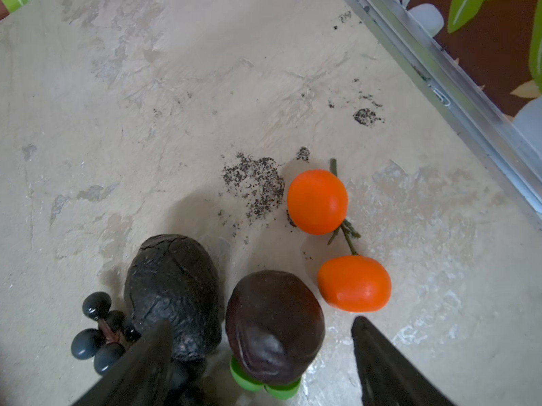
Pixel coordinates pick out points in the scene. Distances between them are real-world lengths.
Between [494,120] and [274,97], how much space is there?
0.212 m

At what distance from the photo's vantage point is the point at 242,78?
21.3 cm

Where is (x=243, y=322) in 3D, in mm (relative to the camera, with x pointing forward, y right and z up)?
(126, -16, -62)

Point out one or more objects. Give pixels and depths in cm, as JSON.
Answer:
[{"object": "avocado", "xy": [175, 281], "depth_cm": 13.1}, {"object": "aluminium frame rail", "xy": [463, 94], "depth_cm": 21.4}, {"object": "dark purple fruit", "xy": [273, 323], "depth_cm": 12.1}]

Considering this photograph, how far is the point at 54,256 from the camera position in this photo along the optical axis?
19.8 cm

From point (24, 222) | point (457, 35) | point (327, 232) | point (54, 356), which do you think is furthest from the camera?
point (457, 35)

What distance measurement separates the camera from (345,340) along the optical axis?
6.60 inches

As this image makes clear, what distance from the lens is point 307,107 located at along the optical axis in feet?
0.662

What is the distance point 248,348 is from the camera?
12.0cm

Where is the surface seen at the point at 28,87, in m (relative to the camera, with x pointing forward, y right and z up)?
(0.236, -0.267, 0.119)

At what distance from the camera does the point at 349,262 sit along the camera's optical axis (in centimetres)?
14.3

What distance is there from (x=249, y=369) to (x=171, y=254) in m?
0.075

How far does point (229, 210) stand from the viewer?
0.191 m

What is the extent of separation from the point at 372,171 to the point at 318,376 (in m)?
0.149

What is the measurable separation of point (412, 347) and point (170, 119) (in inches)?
10.26

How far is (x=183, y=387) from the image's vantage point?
0.138 meters

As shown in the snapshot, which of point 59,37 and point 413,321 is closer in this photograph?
point 413,321

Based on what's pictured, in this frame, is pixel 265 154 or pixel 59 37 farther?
pixel 59 37
